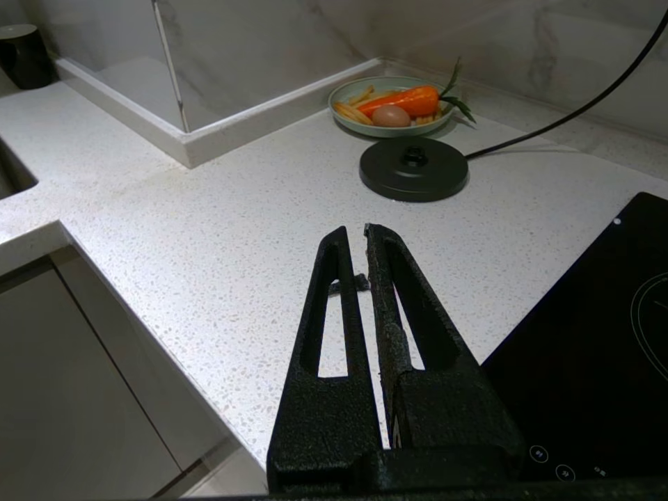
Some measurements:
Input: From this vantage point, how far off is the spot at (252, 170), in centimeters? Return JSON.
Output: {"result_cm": 59.1}
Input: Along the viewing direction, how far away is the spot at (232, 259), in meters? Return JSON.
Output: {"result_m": 0.463}
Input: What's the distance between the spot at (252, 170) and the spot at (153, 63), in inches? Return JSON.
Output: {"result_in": 7.0}
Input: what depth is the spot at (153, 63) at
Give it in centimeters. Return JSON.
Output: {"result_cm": 55.3}
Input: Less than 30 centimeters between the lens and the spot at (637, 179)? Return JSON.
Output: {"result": false}
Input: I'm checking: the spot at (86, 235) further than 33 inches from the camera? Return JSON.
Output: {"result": false}
